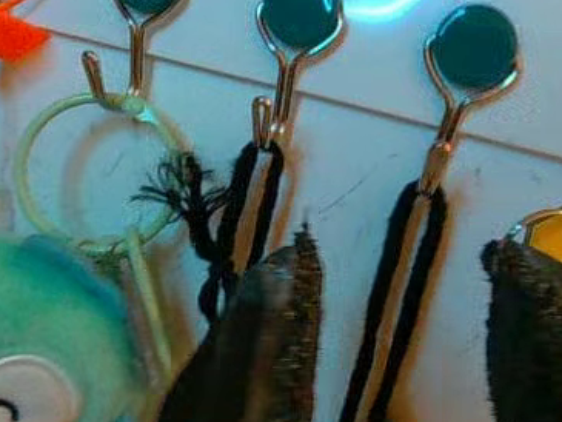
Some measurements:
<question>Of the two, pixel (418,379) and pixel (57,93), which is closest to the camera?</question>
<answer>Pixel (418,379).</answer>
<question>Of the two, pixel (424,214) and pixel (88,131), which is closest to the camera?</question>
<answer>Pixel (424,214).</answer>
<question>Checking: how far is pixel (499,154) from my camera right now?</question>
<answer>Approx. 0.134m.</answer>
<question>What is the distance between the camera and pixel (180,207)?</question>
<answer>Approx. 0.153m.</answer>
<question>How far apart, point to point, are pixel (379,398) and pixel (499,154)?</question>
<answer>Approx. 0.063m.</answer>
<question>Quick one: depth of pixel (379,398)?</question>
<answer>Approx. 0.147m.</answer>
